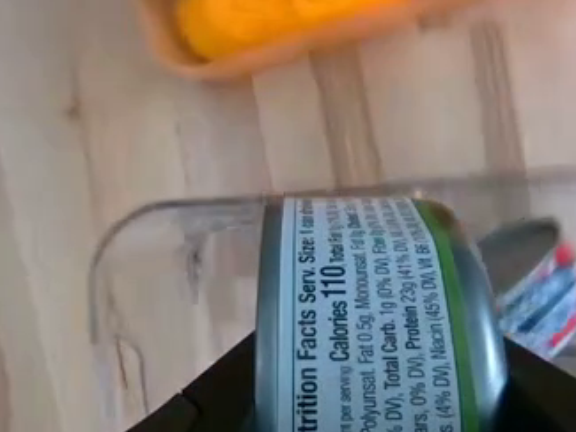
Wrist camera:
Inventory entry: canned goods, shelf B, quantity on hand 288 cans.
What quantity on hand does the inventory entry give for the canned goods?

The entry gives a quantity on hand of 288 cans.

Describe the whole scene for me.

A gripper is holding a metal can with a nutrition label over a clear container on a light, wood-look surface. Another metallic item with blue, white and red colouring is at the right, and an orange container with something bright yellow-orange in it is at the top. The background is rather blurry.

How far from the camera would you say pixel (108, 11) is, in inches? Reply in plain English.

The camera is 12 inches from pixel (108, 11).

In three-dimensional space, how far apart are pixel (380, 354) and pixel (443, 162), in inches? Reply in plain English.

It comes to 9 inches.

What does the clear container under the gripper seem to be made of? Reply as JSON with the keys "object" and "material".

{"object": "clear container", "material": "plastic"}

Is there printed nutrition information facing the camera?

Yes, a nutrition facts panel is printed on the label.

